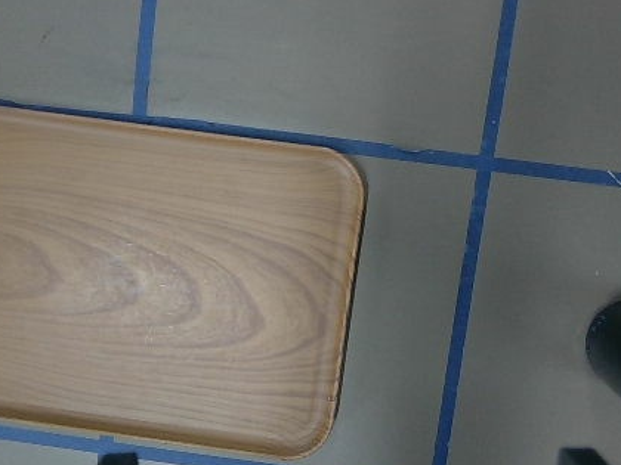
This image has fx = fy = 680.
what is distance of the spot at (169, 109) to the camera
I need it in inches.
18.7 in, roughly.

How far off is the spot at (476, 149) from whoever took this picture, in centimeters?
That's 47.6 cm.

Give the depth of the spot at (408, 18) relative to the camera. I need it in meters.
0.466 m or so.

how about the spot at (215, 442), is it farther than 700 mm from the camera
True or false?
False

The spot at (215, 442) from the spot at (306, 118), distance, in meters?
Straight line: 0.244 m.

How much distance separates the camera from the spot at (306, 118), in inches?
Around 18.7 in.

